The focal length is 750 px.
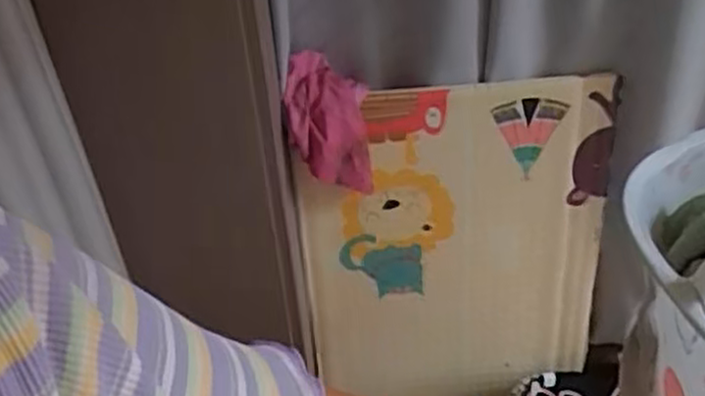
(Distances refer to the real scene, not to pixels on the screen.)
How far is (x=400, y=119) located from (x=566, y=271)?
0.347 metres

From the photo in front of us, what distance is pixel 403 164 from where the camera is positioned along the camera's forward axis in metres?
0.979

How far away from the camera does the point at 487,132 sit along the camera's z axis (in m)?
0.946

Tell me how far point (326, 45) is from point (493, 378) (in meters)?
0.561

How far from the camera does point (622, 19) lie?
899mm

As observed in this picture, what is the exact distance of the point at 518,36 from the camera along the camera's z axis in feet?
3.314

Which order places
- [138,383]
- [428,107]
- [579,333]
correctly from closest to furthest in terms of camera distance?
[138,383] → [428,107] → [579,333]

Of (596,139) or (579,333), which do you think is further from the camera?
(579,333)

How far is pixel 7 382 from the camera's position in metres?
0.184

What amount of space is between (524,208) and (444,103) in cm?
20.7

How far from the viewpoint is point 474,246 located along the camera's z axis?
1.063 m

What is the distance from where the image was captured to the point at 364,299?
110.5 cm

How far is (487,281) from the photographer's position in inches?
43.08

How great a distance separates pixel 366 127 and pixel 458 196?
0.169m

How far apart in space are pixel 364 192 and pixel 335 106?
134mm

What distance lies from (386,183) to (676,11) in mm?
411

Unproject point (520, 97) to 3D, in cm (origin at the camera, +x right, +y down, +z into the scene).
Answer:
(20.5, -12.5, 91.8)

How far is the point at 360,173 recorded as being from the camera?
3.128ft

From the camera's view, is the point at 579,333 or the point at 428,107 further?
the point at 579,333

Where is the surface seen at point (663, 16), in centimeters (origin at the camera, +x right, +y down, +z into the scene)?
(37.0, -21.8, 88.8)

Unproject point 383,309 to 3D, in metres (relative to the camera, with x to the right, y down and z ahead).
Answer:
(0.045, 0.158, 1.112)

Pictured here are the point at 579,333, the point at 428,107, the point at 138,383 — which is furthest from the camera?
the point at 579,333
